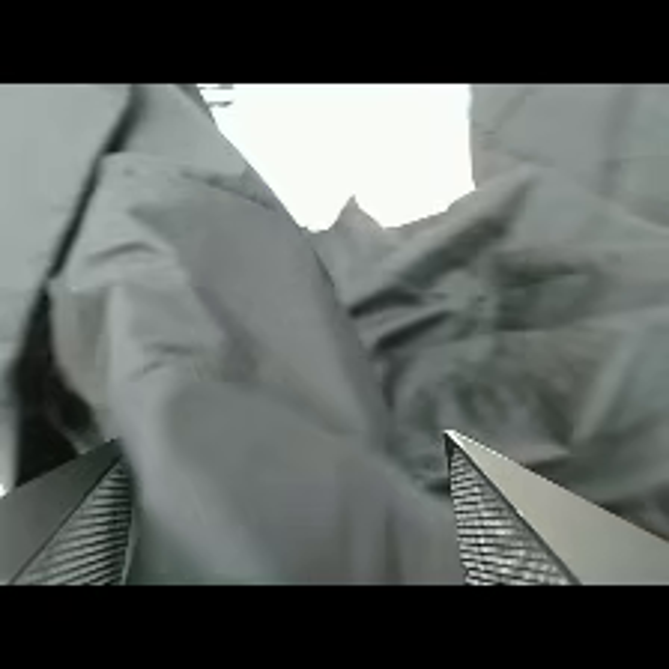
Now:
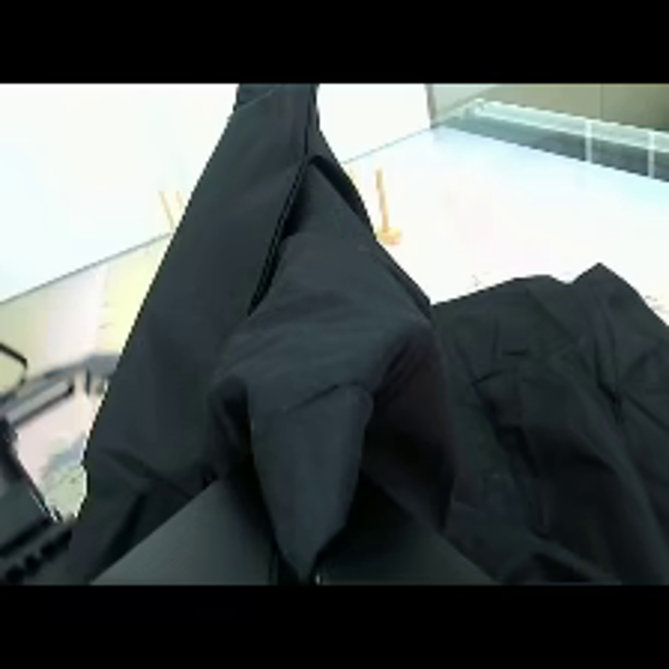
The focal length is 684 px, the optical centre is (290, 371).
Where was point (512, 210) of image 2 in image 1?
out of view
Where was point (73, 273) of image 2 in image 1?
out of view
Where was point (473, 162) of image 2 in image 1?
out of view
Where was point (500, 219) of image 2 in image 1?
out of view
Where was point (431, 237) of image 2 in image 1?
out of view
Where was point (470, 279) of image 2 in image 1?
out of view
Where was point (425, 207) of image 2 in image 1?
out of view
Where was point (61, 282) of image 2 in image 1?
out of view
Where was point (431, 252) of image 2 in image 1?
out of view
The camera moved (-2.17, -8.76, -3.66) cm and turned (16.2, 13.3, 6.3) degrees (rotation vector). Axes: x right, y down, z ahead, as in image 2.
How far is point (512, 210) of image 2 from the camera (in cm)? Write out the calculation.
Match in image 1: out of view, so can't triangulate
Depth by eye: about 93.9 cm
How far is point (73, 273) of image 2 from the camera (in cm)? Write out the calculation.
Match in image 1: out of view, so can't triangulate
Depth by eye: about 108.0 cm
